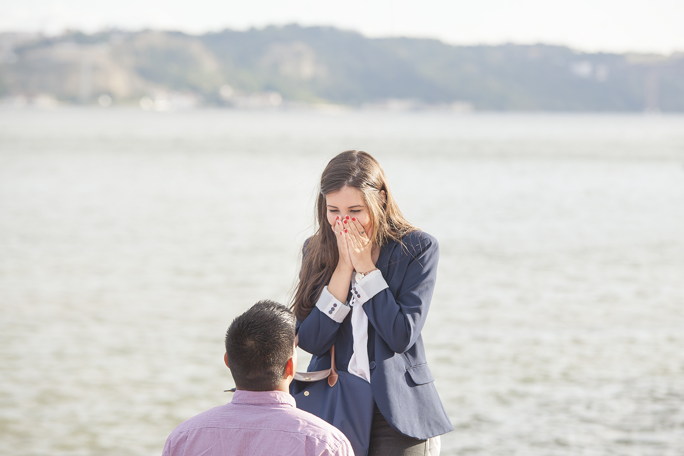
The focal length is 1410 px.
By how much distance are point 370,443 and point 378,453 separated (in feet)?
0.27

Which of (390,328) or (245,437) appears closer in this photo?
(245,437)

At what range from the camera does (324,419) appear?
228 inches

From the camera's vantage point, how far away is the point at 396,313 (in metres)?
5.75

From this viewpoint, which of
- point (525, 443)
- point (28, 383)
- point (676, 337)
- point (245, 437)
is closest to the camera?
point (245, 437)

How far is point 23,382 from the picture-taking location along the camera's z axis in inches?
669

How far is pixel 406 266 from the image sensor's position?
19.6 feet

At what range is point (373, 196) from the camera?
237 inches

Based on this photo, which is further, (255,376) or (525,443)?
(525,443)

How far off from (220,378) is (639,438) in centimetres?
574

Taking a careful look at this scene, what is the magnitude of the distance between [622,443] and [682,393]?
2978mm

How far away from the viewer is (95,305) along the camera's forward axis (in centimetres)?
2461

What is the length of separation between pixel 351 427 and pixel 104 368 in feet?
42.5

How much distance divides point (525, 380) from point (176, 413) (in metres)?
4.82

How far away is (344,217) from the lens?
5965 mm

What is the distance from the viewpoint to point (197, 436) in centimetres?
446

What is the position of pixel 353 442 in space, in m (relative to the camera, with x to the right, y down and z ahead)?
(0.05, 0.87, 5.71)

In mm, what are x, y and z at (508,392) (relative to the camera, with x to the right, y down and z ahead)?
(2019, 1991, 17062)

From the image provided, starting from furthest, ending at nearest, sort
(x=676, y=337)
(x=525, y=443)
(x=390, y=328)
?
1. (x=676, y=337)
2. (x=525, y=443)
3. (x=390, y=328)

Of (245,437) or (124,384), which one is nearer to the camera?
(245,437)

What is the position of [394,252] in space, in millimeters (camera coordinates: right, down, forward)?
(224, 107, 6043)

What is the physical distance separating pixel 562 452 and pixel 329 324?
841cm

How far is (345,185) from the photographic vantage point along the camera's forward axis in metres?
5.99
